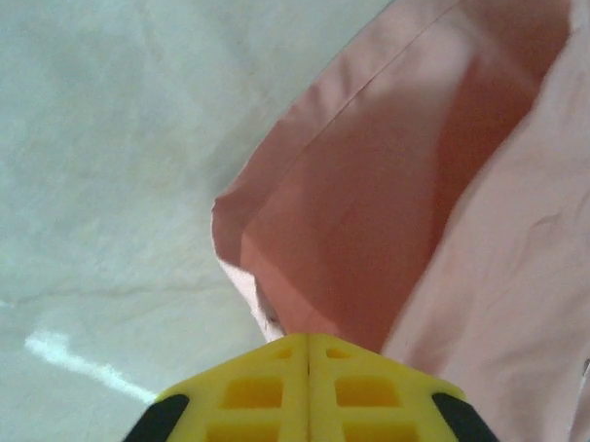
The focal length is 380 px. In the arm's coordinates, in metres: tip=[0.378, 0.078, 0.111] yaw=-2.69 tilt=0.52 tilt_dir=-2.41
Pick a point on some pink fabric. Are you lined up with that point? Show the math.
Pink fabric: pixel (424, 213)
Spot straight below the gripper: (207, 233)
Error right in the picture ≈ 0.123 m
Error up in the picture ≈ -0.008 m, ignoring height (the point only appears above the landing spot because of the viewpoint)
Picture right, in the arm's axes = (cos(yaw), sin(yaw)) = (cos(-2.69), sin(-2.69)) = (-0.900, -0.436)
Picture up, in the arm's axes = (-sin(yaw), cos(yaw)) = (0.436, -0.900)
Move = error right * picture right + error up * picture up = 0.123 * (-0.900, -0.436) + (-0.008) * (0.436, -0.900) = (-0.114, -0.046) m
Target = tip + move = (0.378, 0.078) + (-0.114, -0.046) = (0.264, 0.032) m
Distance to move = sqrt((-0.114)^2 + (-0.046)^2) = 0.123 m
Lined up (within 0.02 m)? 0.123 >= 0.02, so no
